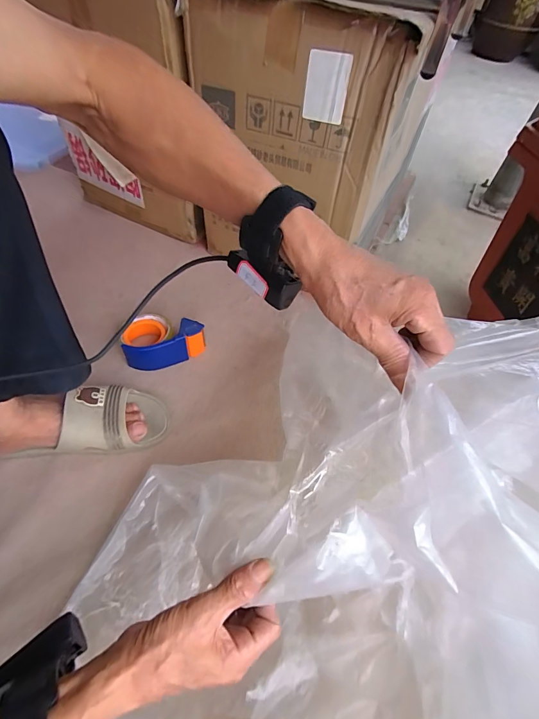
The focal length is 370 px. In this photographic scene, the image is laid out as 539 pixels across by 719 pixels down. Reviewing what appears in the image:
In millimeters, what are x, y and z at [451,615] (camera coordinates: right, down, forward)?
(209, 295, 423)

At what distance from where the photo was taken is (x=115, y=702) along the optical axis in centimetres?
25.5

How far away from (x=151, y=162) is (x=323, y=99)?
345 mm

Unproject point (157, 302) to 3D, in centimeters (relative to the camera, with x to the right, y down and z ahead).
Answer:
(-22.9, -11.6, 75.3)

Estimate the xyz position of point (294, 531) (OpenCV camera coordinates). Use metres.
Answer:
(0.022, 0.149, 0.319)

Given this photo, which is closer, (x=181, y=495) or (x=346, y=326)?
(x=346, y=326)

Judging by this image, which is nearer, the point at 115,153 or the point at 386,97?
the point at 115,153

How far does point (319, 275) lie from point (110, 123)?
8.18 inches

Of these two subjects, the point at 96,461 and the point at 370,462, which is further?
the point at 96,461

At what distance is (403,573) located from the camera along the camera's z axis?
1.019 feet

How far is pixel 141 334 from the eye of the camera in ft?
2.170

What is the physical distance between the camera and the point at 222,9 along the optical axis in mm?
500

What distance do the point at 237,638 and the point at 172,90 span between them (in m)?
0.433

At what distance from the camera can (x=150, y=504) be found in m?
0.480

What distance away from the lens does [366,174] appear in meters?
0.574

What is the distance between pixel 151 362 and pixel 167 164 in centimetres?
38.2

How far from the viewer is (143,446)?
0.542 metres

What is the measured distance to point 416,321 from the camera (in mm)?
269

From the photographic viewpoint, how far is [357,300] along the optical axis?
0.896 ft

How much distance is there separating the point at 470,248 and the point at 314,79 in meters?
0.613

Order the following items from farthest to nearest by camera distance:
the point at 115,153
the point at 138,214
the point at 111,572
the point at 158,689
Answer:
1. the point at 138,214
2. the point at 111,572
3. the point at 115,153
4. the point at 158,689

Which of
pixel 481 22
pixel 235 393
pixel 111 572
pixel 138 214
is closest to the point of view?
pixel 111 572

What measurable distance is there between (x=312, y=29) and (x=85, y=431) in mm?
611
